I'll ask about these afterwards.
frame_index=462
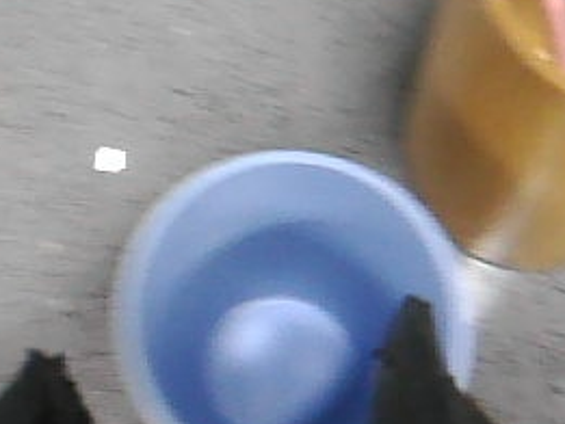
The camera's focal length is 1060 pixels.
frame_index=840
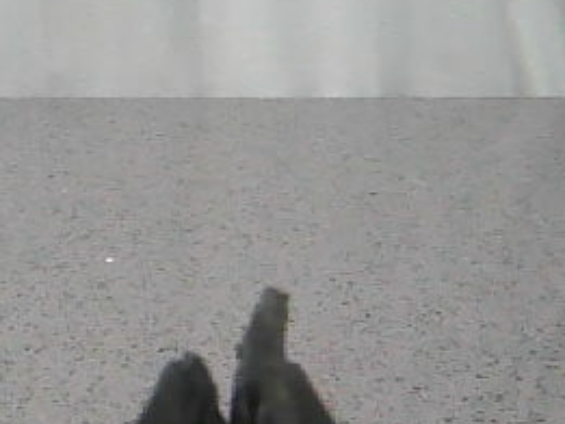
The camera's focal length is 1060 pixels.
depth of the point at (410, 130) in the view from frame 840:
79 centimetres.
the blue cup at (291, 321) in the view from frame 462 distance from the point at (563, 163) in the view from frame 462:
11 centimetres.
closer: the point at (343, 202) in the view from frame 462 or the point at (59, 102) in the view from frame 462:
The point at (343, 202) in the view from frame 462.
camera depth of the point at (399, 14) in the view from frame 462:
38 centimetres.
